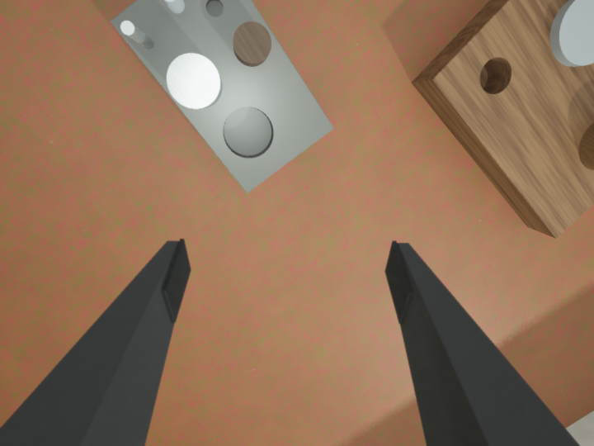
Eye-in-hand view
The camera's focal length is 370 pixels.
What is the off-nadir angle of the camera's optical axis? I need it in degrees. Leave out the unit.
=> 19
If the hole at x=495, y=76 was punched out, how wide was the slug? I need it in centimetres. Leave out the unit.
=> 2.9
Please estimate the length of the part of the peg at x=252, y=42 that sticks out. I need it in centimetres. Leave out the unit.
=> 2.1
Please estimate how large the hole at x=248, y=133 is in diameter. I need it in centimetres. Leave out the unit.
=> 3.9
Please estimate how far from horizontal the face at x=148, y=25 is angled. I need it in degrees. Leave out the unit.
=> 0
